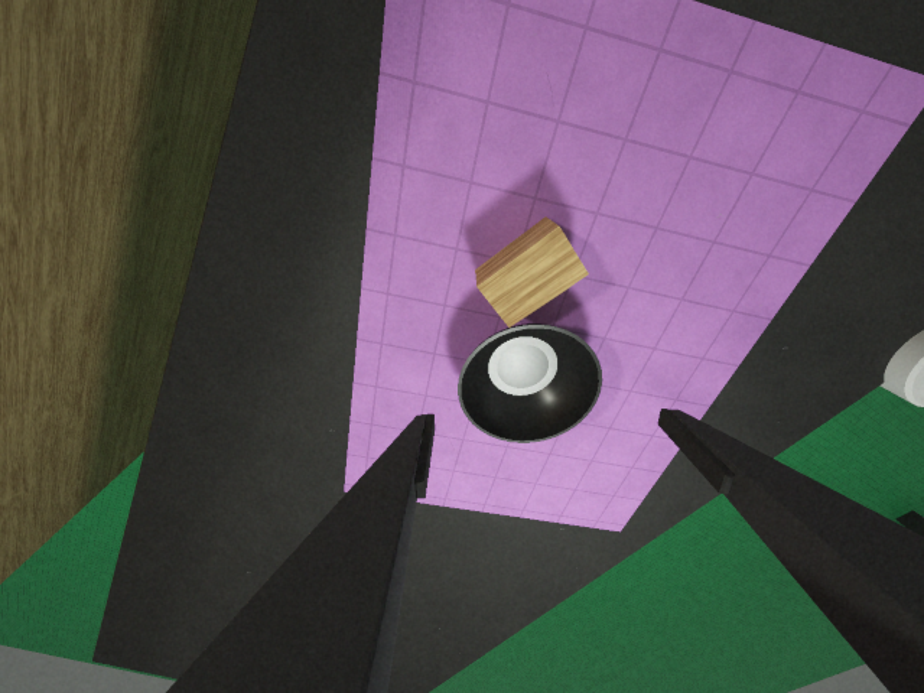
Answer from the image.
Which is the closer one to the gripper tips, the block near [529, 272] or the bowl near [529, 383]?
block
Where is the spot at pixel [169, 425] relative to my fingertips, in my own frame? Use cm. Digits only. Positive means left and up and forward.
34.1, -14.9, 21.1
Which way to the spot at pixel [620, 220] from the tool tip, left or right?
right
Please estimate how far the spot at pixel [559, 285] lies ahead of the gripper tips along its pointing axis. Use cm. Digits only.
15.0
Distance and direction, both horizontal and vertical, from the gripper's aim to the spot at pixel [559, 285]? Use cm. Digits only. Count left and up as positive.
-4.1, 1.4
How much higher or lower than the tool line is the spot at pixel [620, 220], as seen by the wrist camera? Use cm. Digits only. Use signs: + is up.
5.6
